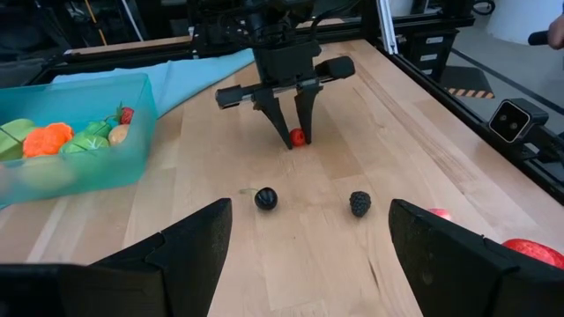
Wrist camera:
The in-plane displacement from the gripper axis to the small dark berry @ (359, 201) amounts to 6.6 cm to the right and 8.4 cm down.
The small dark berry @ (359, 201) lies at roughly 29.5 cm from the camera.
